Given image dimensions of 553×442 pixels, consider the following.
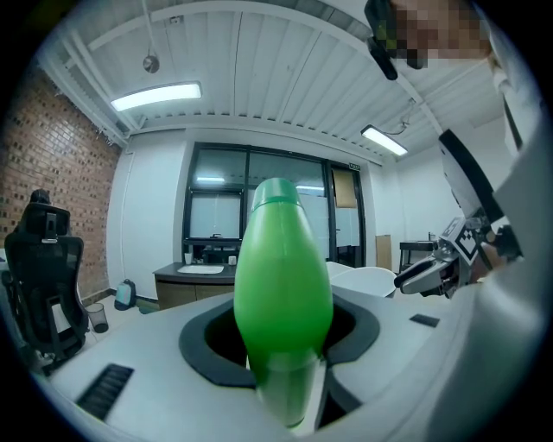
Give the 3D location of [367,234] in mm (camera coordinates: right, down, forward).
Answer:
(1921, 316, 2451)

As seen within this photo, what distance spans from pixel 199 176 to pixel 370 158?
336.6cm

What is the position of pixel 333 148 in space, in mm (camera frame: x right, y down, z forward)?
(1030, -1287, 2099)

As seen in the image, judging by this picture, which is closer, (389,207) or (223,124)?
(223,124)

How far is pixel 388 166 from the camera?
2387 millimetres

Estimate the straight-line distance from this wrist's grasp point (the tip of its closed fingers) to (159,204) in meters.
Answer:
2.002

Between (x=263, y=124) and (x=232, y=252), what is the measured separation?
2.005m

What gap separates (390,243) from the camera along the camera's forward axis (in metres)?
2.335

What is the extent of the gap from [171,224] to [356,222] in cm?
323.6

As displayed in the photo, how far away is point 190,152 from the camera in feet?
5.564

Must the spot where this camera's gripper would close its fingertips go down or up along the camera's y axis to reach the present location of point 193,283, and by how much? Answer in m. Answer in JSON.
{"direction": "down", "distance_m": 0.464}

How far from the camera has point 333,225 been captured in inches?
91.92

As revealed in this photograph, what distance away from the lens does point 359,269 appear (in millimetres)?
1325

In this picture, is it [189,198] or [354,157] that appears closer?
[189,198]

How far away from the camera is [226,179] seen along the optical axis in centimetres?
197.2

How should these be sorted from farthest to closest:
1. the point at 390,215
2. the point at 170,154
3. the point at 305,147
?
the point at 390,215 > the point at 305,147 > the point at 170,154

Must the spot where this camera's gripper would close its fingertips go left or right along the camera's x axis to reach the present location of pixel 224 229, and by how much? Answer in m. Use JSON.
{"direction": "left", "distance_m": 0.791}

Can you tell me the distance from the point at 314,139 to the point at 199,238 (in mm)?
2419

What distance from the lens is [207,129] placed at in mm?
1604

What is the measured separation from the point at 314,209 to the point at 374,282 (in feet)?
4.957

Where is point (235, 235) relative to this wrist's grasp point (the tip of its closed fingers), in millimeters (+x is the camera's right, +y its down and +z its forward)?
(-627, 180, 1773)

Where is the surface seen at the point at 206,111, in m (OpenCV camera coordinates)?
(-1.041, -1.605, 1.474)

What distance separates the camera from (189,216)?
67.92 inches

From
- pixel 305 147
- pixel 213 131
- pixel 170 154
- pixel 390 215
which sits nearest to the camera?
pixel 170 154

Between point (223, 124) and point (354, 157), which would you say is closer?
point (223, 124)

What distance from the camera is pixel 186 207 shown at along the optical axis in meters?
1.687

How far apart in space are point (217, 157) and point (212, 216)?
1.011 m
